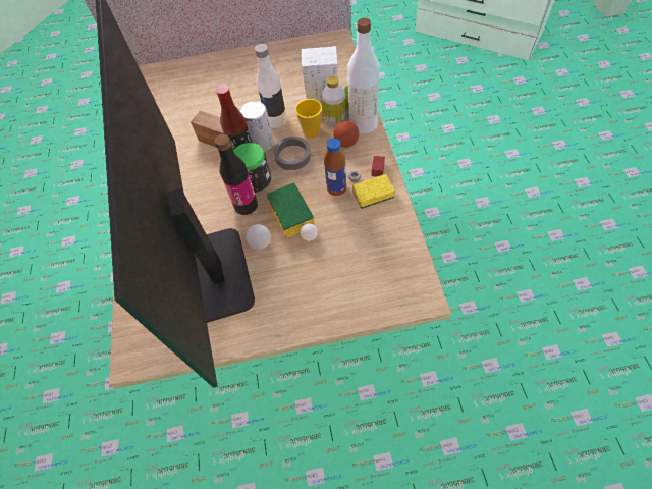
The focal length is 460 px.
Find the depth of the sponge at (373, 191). 1.11 m
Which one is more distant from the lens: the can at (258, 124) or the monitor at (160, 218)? The can
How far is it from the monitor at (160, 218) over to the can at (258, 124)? 0.50 m
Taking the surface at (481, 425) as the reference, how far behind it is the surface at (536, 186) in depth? 0.53 m
